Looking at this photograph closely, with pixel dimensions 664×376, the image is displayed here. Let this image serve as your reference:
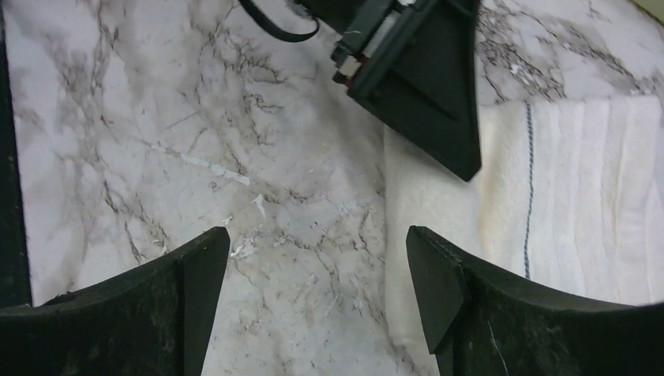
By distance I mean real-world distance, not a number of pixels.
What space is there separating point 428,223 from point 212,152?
17.1 centimetres

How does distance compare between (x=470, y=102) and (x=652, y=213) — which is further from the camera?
(x=652, y=213)

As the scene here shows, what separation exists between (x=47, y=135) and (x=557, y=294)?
1.191 feet

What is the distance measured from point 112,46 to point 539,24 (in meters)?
0.37

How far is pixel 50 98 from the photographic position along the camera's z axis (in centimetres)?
29.7

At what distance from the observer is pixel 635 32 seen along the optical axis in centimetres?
26.8

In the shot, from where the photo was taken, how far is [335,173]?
0.829ft

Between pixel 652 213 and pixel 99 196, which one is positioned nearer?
pixel 652 213

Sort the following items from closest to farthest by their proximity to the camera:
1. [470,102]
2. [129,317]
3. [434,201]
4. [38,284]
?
[129,317], [470,102], [434,201], [38,284]

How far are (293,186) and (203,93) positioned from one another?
0.11 meters

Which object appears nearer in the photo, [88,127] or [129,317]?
[129,317]

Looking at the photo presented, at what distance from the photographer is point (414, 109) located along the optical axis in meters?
0.18

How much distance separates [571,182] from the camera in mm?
224

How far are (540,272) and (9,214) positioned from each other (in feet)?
1.26

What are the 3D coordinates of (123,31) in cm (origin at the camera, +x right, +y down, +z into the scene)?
(-19.1, -14.4, 31.3)

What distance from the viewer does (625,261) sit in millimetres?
211

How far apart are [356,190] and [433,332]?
143 mm

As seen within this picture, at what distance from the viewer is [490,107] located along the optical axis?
0.25 meters

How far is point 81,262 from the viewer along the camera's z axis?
0.25 metres

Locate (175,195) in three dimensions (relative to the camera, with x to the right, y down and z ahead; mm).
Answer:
(-118, 6, 258)

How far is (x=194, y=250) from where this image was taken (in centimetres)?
11.3

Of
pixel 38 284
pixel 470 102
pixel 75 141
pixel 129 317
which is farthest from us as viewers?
pixel 75 141

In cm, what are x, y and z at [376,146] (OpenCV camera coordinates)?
(3.3, -3.1, 25.6)
